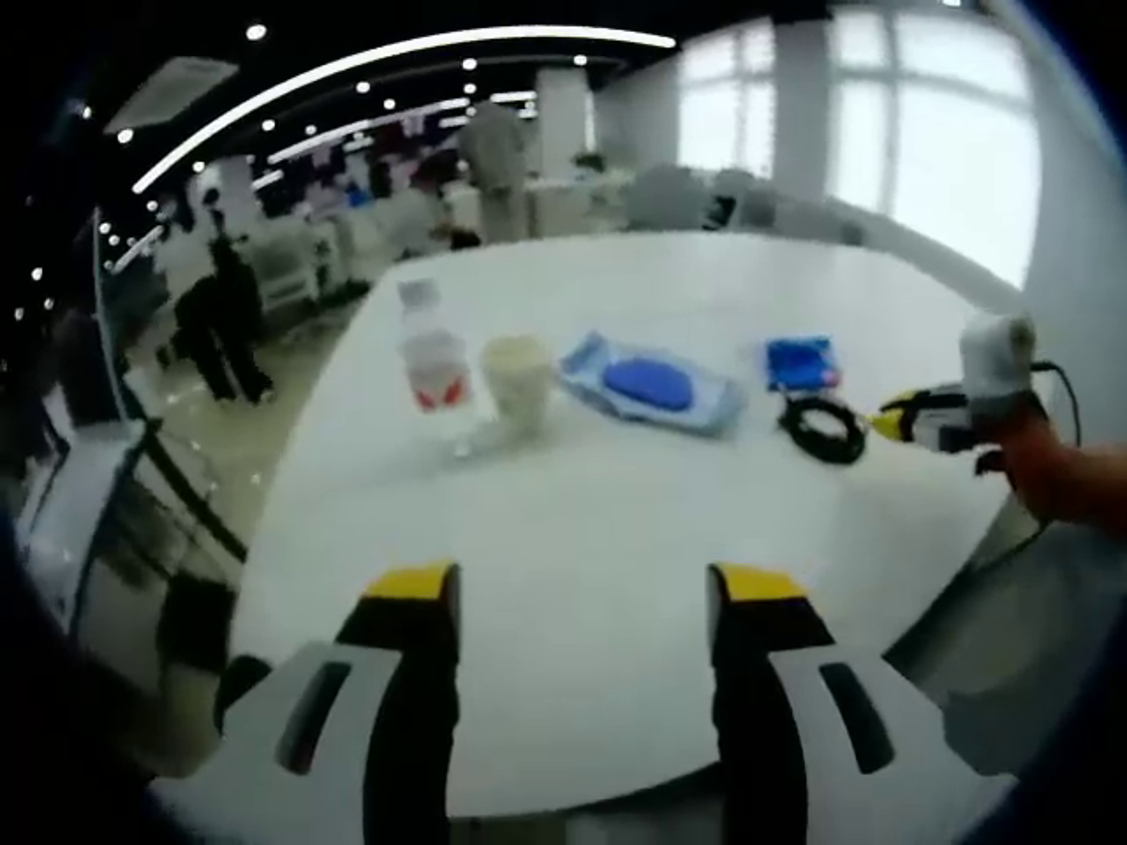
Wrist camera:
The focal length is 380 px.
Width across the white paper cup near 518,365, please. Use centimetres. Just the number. 6
